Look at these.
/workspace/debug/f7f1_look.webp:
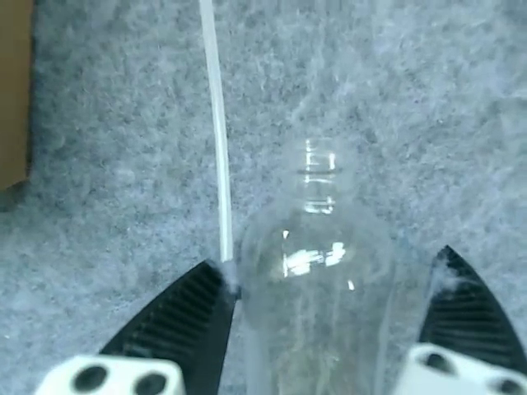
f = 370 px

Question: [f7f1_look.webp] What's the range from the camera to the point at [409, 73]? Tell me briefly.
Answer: Close to 10.4 centimeters.

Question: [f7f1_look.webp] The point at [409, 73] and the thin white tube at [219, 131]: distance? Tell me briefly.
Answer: That's roughly 5.7 centimeters.

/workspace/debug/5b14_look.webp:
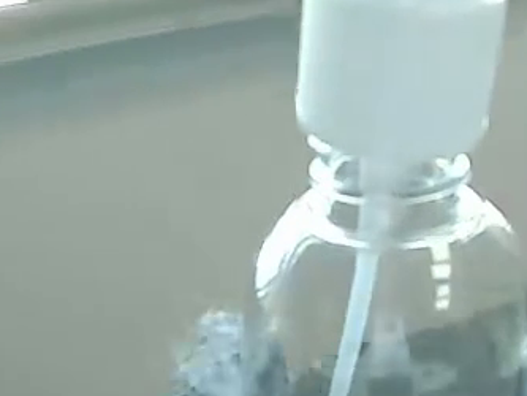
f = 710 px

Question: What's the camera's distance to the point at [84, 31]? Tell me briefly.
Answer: Approximately 41.2 centimeters.

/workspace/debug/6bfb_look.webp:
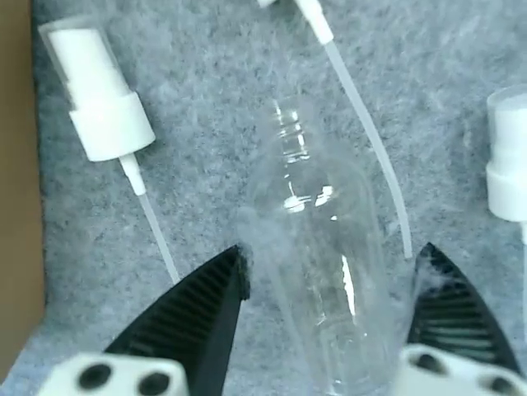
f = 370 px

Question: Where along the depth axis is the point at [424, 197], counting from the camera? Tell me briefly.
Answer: That's 14.3 centimeters.

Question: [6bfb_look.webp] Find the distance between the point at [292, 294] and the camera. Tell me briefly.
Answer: Looks like 17.2 centimeters.

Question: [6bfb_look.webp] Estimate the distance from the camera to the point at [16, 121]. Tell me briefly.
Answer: Estimated at 12.0 centimeters.

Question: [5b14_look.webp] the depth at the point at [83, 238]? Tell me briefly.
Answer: Somewhere near 46.2 centimeters.

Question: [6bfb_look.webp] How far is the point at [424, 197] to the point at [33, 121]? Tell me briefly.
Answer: Best guess: 14.5 centimeters.

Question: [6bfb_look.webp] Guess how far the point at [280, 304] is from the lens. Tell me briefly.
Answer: Its depth is about 17.6 centimeters.

